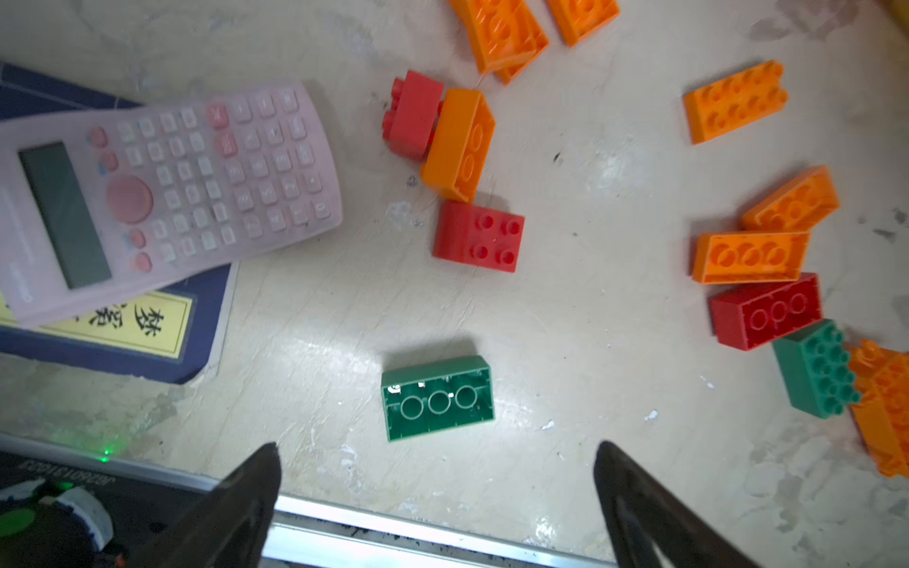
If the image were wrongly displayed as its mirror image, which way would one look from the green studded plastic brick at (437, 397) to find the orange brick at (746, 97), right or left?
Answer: left
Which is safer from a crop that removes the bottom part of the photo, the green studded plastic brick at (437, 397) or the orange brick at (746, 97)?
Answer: the orange brick
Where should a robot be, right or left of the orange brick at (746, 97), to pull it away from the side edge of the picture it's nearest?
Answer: left
